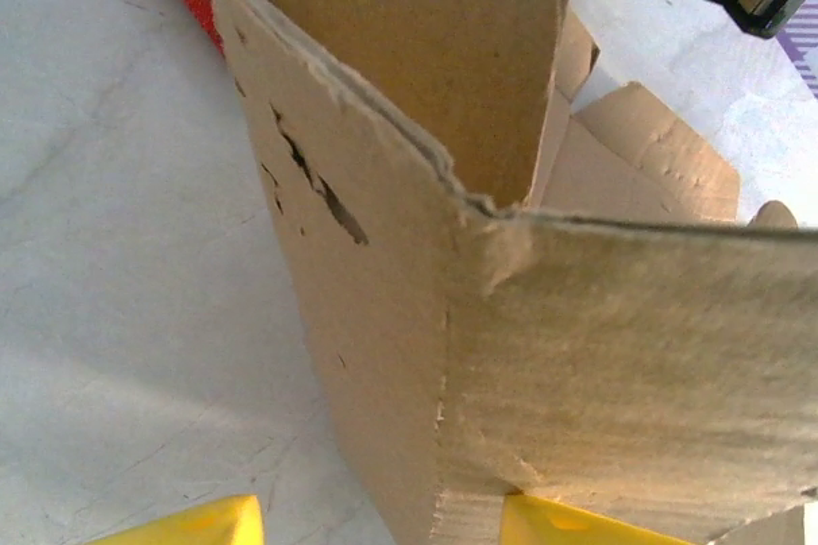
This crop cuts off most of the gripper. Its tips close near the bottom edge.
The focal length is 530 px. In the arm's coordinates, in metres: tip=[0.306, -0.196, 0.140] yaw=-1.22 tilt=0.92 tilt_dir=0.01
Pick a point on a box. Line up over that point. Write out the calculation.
Box: at (546, 316)
Going straight down, the gripper lands at: (249, 534)
Gap right in the image: about -0.004 m
Gap up in the image: about 0.019 m
Image right, in the arm's axes = (cos(yaw), sin(yaw)) = (cos(-1.22), sin(-1.22)) = (0.344, -0.939)
Image up, in the arm's axes = (-sin(yaw), cos(yaw)) = (0.939, 0.344)
Move = gap right * image right + gap up * image up = -0.004 * (0.344, -0.939) + 0.019 * (0.939, 0.344) = (0.016, 0.010) m
New position = tip + move = (0.306, -0.196) + (0.016, 0.010) = (0.322, -0.186) m
Distance to move = sqrt(0.016^2 + 0.010^2) = 0.019 m
Lined up before moving (within 0.02 m)? 0.019 < 0.02, so yes
